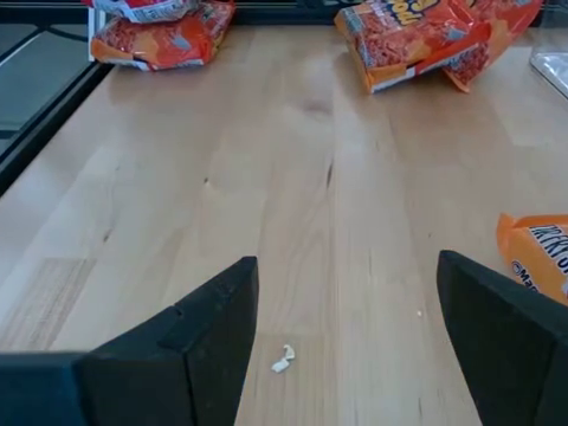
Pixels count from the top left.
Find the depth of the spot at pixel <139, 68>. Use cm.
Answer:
40.2 centimetres.
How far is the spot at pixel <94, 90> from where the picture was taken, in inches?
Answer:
14.9 inches.
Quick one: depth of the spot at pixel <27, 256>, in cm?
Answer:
23.5 centimetres.
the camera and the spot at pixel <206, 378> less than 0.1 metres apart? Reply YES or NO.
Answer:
YES.
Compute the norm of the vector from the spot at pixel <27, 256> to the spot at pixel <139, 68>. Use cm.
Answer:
24.1 centimetres.
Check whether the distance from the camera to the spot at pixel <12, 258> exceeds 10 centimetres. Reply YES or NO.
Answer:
YES.
